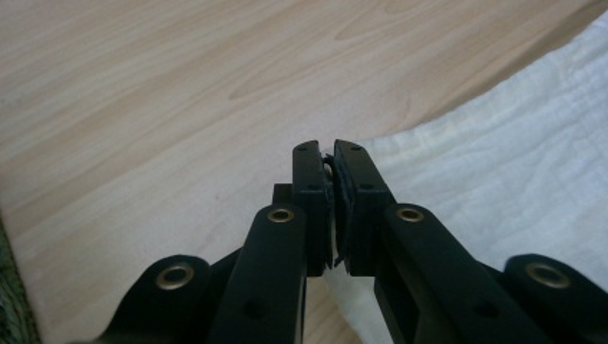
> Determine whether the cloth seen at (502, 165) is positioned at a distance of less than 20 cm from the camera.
Yes
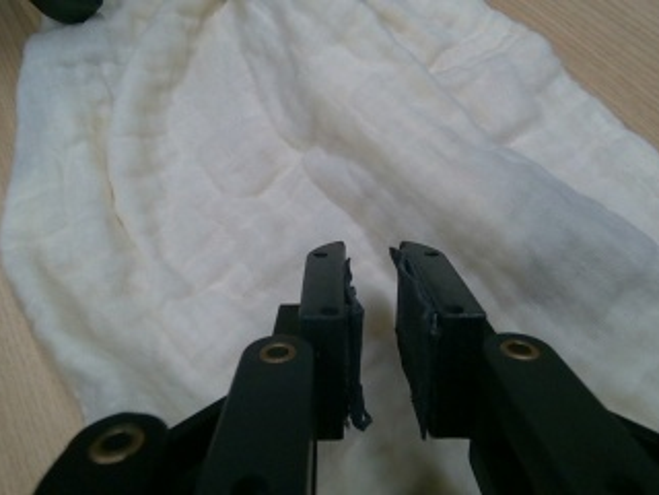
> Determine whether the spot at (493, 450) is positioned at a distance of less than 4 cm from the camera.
No
